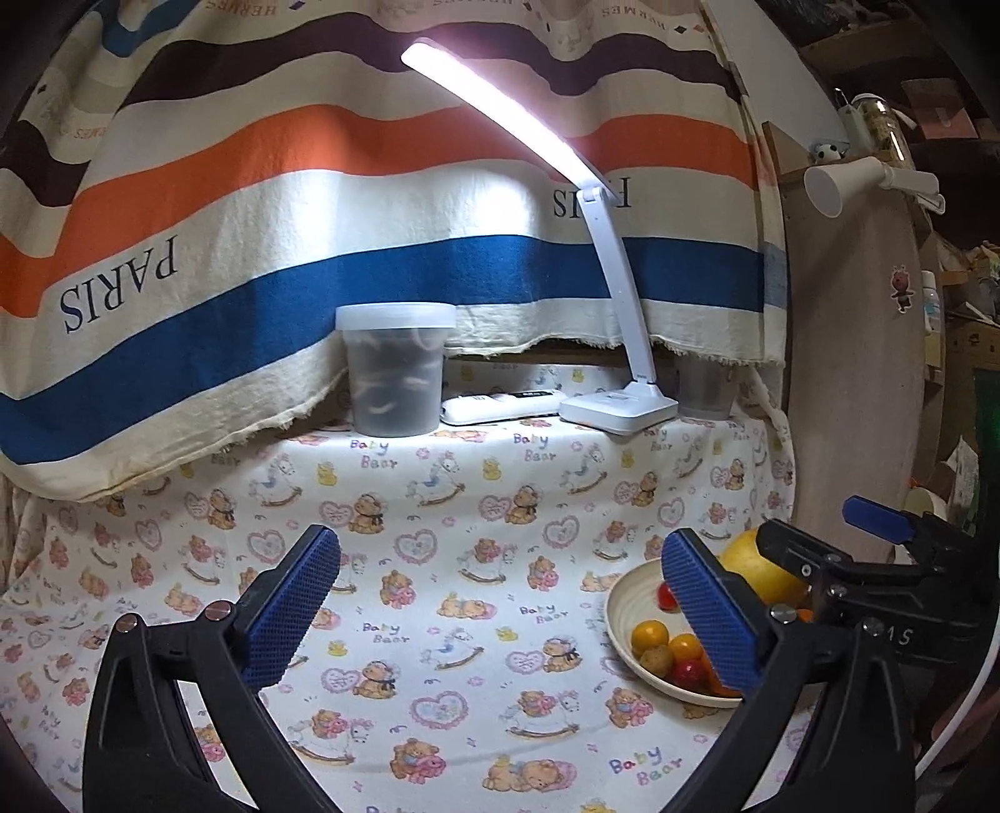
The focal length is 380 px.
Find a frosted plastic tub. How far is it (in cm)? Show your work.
Pixel: (395, 369)
Opposite edges: (395, 302), (395, 437)
Apparent size = 437 − 302 = 135 px
Physical size ≈ 10.7 cm
Distance from the camera = focal length × physical size ÷ apparent size = 380 × 10.7 ÷ 135 = 30.1 cm
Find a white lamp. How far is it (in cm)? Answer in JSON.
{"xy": [615, 406], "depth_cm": 34.5}
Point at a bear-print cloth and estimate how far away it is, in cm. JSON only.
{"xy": [437, 538], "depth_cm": 31.1}
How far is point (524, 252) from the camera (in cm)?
33.3
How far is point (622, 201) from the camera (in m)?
0.329
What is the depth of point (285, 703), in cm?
16.7
